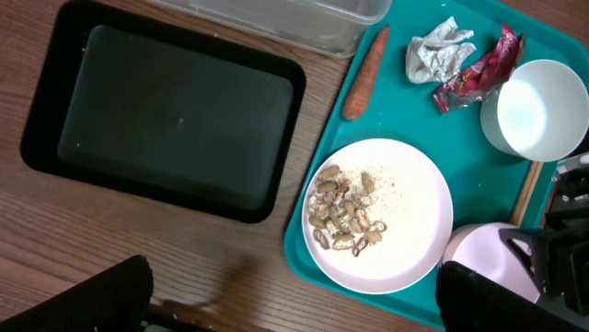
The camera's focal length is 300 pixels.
### Which way, right or left, should you tell someone standing in front of the camera and facing it to turn so the black tray located at (164, 109) is straight ahead?
right

### Looking through the wrist camera, on which side of the gripper would you find the red crinkled snack wrapper located at (477, 82): right or left?
right

